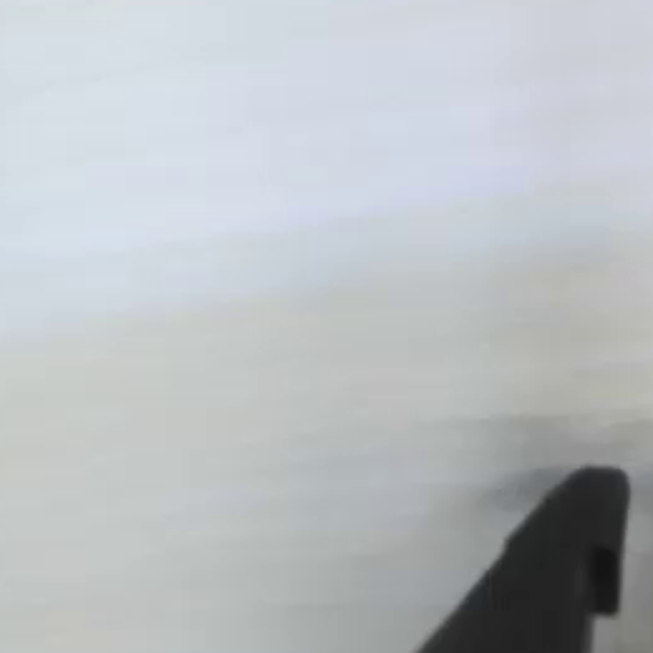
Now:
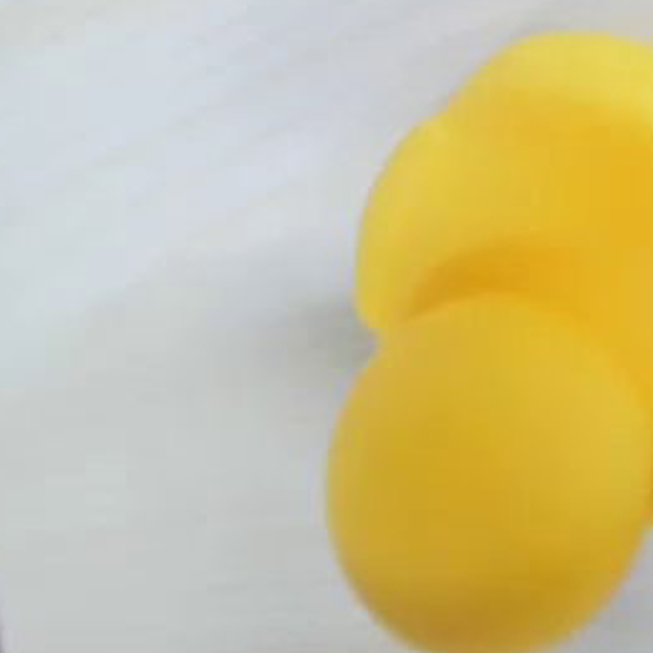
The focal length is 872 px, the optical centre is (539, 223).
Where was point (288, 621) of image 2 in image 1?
out of view
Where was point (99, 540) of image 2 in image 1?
out of view
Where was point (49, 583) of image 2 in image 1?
out of view
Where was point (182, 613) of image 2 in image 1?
out of view
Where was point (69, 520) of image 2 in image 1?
out of view
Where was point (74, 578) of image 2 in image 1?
out of view
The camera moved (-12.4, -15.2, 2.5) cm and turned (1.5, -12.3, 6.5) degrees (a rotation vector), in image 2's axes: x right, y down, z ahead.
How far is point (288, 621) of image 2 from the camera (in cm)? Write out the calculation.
Match in image 1: out of view, so can't triangulate
Depth: about 17.1 cm
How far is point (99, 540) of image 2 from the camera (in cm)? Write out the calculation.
Match in image 1: out of view, so can't triangulate
Depth: about 18.5 cm
